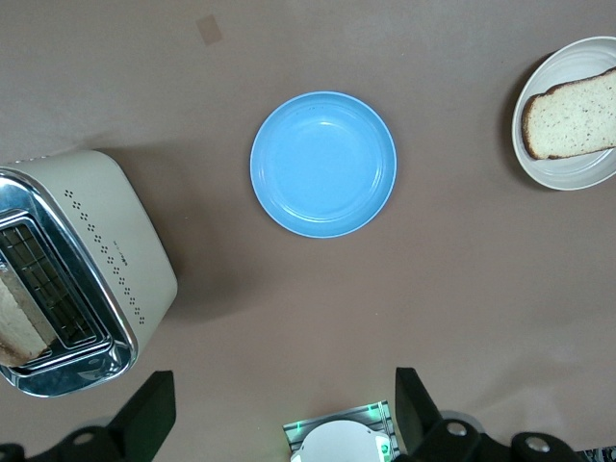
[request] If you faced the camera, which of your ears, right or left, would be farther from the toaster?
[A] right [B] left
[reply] [B]
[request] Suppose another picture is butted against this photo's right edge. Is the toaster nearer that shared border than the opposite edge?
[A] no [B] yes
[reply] [A]
